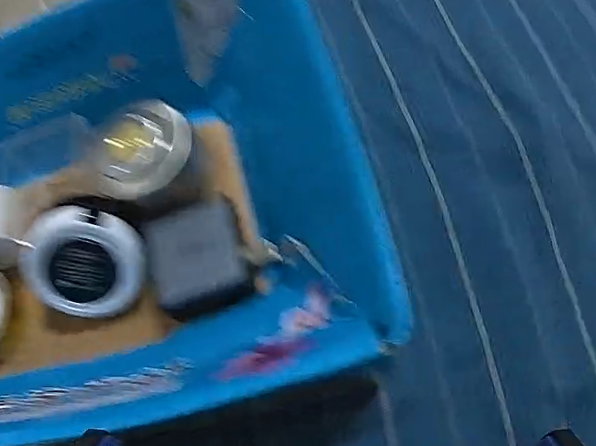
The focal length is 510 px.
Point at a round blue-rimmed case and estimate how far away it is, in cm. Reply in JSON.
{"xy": [87, 261], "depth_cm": 26.4}
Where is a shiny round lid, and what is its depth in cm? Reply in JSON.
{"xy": [142, 147], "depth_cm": 26.9}
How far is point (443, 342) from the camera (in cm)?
27.8
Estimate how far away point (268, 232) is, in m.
0.292
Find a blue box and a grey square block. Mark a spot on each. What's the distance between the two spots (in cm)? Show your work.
Blue box: pixel (323, 154), depth ~ 21.9 cm
Grey square block: pixel (199, 253), depth ~ 26.9 cm
Gap in the image plane ~ 8.0 cm
Depth gap = 26.9 - 21.9 = 5.0 cm
Straight-line distance = sqrt(gap in the image plane**2 + depth gap**2) = sqrt(8.0**2 + 5.0**2) = 9.4 cm
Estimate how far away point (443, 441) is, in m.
0.263
